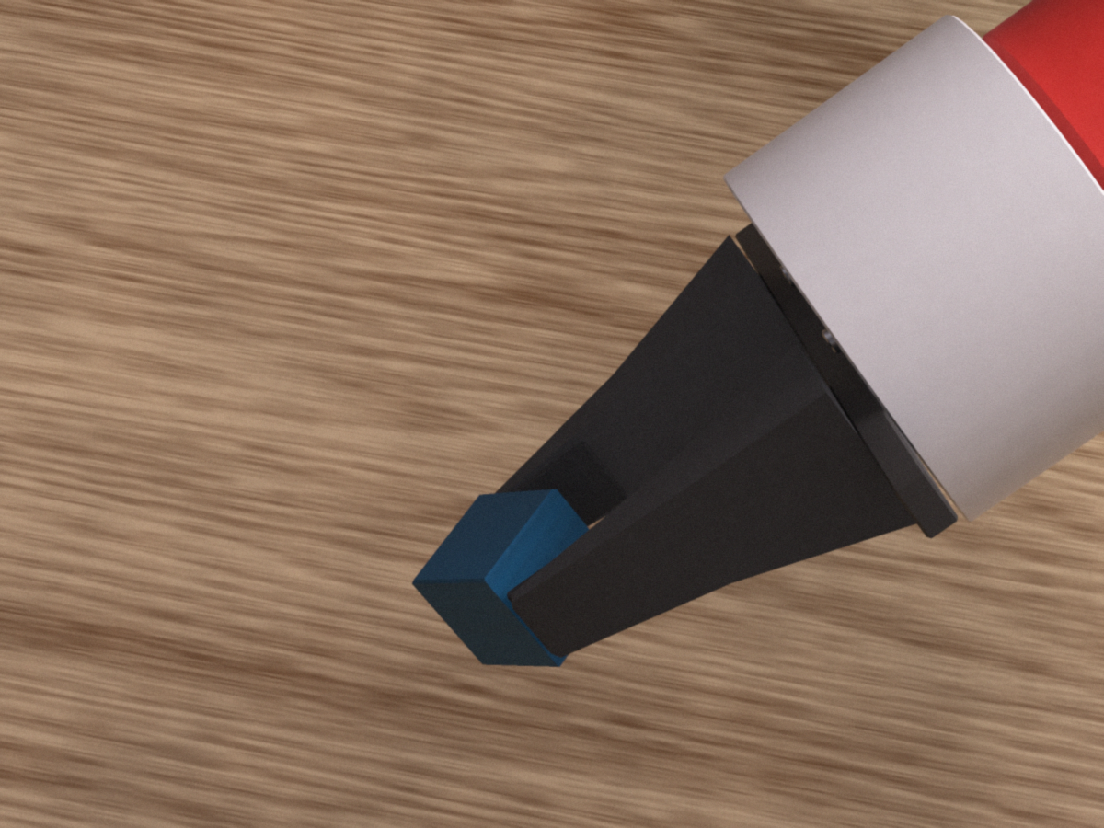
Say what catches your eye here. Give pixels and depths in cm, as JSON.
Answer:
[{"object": "cube", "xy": [494, 568], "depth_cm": 41.2}]

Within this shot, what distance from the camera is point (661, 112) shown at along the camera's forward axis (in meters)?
0.735

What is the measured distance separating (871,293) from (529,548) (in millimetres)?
82

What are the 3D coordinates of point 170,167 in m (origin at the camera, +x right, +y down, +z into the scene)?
(-0.120, -0.077, 0.716)

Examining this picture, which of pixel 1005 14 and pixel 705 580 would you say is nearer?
pixel 705 580

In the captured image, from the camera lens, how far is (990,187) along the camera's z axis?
0.377m

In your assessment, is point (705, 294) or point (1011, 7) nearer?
point (705, 294)

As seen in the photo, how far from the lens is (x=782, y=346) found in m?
0.438

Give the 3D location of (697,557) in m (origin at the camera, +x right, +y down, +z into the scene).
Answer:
(0.026, 0.025, 0.400)

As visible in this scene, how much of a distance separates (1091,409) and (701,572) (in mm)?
73

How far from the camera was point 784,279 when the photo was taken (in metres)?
0.445

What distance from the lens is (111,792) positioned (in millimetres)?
608

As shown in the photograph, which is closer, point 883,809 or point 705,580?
point 705,580

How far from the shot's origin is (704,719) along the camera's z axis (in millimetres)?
625

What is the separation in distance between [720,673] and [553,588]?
0.236m

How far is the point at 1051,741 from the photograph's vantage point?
2.052 ft

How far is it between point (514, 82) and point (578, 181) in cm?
4.5

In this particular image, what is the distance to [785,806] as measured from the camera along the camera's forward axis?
2.011ft
